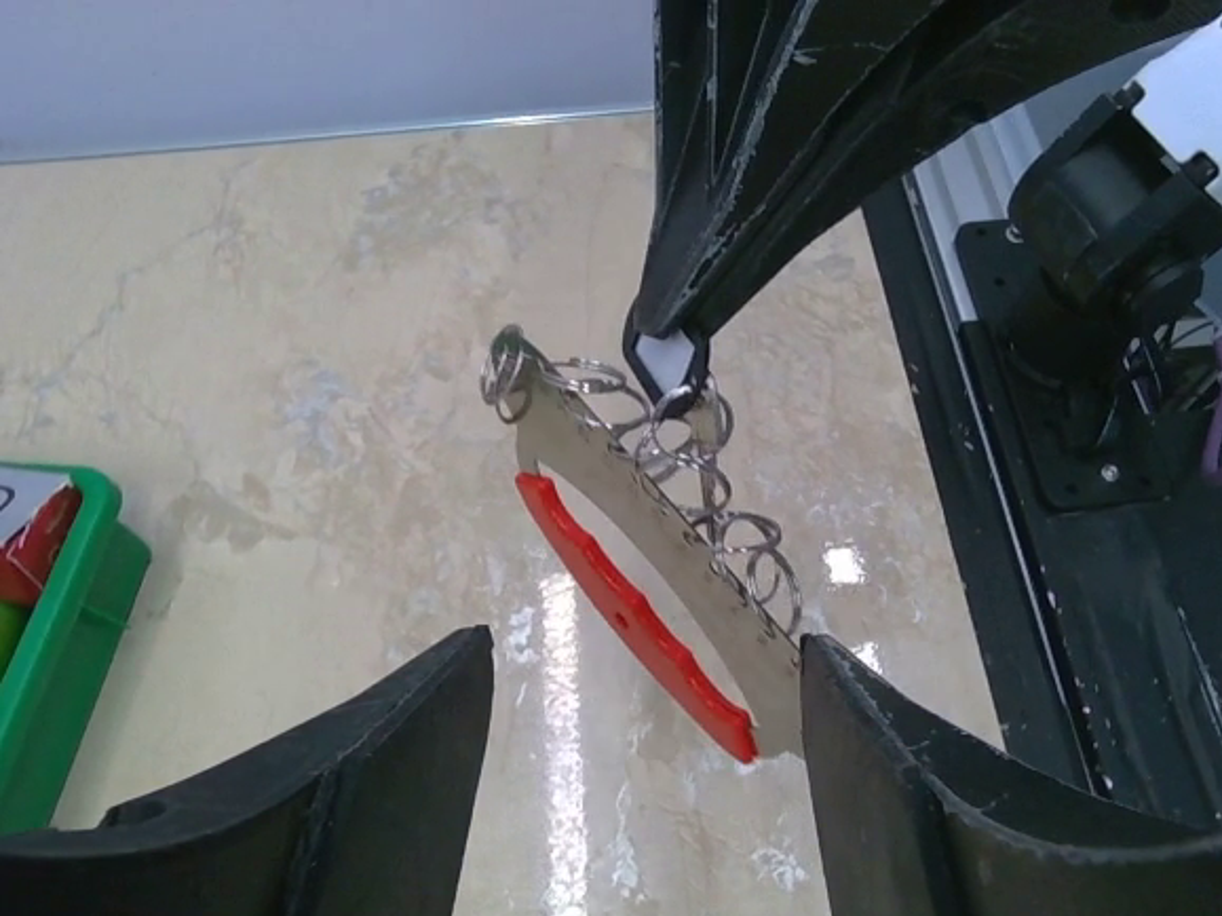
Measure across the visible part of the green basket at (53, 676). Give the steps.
Real size ≈ 14.3 cm
Edges: (67, 776), (82, 468)
Size in pixels = √((82 − 67)² + (776 − 468)²) = 308 px
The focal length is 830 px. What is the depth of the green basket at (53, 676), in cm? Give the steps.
Depth = focal length × real size / size in pixels = 830 × 14.3 / 308 = 38.5 cm
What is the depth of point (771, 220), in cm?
16.4
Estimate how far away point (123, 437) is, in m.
0.462
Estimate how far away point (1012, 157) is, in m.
0.553
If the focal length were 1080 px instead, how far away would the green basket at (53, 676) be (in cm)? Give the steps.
Depth = focal length × real size / size in pixels = 1080 × 14.3 / 308 = 50.1 cm
